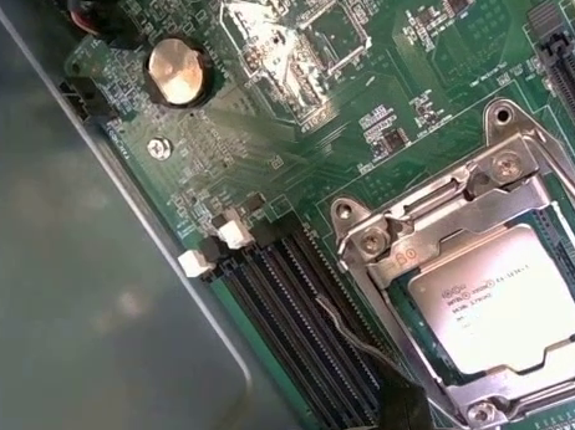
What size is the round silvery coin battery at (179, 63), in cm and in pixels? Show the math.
Physical size ~ 2.1 cm
Opposite edges: (179, 39), (179, 107)
Apparent size = 107 - 39 = 68 px
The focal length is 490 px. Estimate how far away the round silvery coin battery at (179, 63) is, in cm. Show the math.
Distance = focal length * physical size / apparent size = 490 * 2.1 / 68 = 15.1 cm
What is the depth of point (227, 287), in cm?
17.7
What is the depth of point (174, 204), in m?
0.18
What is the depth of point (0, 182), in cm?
13.6
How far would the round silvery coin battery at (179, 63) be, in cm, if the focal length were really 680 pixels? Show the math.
Distance = focal length * physical size / apparent size = 680 * 2.1 / 68 = 21.0 cm
